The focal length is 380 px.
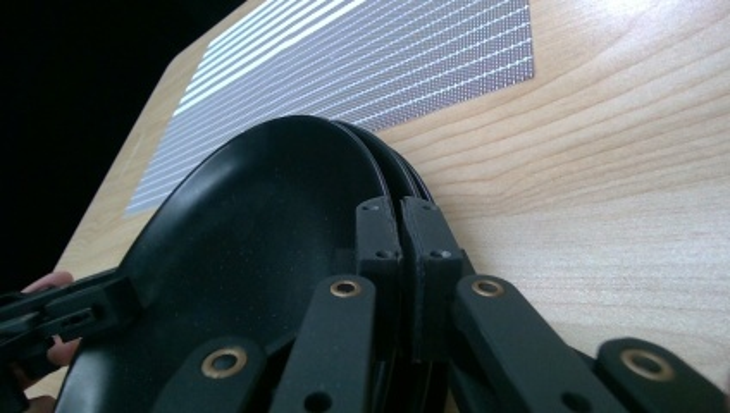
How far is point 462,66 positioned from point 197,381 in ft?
0.640

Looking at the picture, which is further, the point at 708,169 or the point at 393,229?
the point at 708,169

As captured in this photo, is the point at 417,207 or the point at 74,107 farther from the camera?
the point at 74,107

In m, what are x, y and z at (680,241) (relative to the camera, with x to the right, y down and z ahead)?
(0.093, 0.011, 0.109)

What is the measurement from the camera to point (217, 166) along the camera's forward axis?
22.0 centimetres

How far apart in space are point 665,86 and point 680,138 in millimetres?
23

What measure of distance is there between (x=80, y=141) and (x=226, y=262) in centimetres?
123.8

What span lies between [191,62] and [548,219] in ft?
1.964

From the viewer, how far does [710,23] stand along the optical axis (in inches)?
5.26

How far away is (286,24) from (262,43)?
3.8 centimetres

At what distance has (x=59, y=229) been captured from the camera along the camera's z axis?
3.603 ft

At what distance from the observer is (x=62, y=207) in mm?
1100

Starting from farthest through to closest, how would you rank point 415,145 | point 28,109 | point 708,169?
1. point 28,109
2. point 415,145
3. point 708,169

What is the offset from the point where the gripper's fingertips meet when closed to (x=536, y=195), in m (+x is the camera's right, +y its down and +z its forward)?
(0.057, -0.011, 0.031)

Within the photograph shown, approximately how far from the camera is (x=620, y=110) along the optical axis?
138mm

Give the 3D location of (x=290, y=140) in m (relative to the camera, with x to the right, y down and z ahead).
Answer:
(-0.037, -0.033, 0.188)

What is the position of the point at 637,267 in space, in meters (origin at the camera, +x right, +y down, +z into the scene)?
(0.083, 0.019, 0.113)

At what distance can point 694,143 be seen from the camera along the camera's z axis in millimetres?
119

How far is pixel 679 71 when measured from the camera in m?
0.132

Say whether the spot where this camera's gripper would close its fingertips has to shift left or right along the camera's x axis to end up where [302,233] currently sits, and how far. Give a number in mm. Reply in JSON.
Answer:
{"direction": "left", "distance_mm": 38}

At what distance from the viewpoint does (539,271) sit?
129mm

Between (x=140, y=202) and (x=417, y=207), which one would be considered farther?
(x=140, y=202)

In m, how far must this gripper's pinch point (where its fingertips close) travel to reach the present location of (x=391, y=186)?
0.021

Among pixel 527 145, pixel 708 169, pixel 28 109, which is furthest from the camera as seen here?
pixel 28 109

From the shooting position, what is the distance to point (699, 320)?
99 mm

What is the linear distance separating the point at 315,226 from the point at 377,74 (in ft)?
0.410

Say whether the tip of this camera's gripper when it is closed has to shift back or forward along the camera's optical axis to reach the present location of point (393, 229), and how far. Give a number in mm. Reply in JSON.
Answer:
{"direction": "back", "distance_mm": 24}
